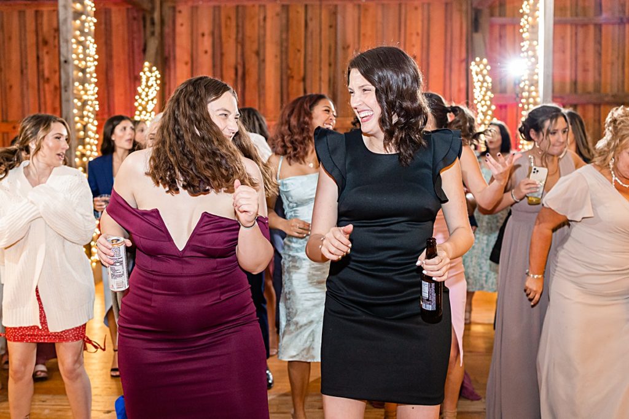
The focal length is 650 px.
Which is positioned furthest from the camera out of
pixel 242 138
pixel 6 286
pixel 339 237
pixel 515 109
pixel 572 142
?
pixel 515 109

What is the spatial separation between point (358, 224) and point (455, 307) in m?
1.37

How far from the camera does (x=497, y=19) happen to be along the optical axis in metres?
9.73

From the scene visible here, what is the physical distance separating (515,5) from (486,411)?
7930mm

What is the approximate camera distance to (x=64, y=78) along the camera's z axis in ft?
17.5

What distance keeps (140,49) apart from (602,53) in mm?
6990

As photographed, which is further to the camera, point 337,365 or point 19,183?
point 19,183

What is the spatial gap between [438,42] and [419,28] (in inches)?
13.5

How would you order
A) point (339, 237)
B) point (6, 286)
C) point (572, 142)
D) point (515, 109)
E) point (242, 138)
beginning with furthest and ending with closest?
point (515, 109) > point (572, 142) > point (6, 286) > point (242, 138) > point (339, 237)

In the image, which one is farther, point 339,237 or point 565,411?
point 565,411

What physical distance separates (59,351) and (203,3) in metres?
7.25

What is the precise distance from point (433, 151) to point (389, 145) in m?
0.14

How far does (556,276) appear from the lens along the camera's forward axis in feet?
9.45

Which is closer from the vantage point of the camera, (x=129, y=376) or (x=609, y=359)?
(x=129, y=376)

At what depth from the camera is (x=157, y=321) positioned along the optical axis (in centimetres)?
206

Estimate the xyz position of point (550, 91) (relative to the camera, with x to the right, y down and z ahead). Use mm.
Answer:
(1855, -926, 5137)

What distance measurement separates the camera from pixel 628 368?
273cm

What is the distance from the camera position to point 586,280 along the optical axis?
2.73 metres

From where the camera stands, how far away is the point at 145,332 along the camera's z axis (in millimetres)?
2086

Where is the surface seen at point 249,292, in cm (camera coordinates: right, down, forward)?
(-22, 28, 222)

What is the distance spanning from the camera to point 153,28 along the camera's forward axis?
9.20 metres

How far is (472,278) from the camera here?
5535 millimetres

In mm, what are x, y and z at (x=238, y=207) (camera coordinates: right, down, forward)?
(-232, -7, 1986)
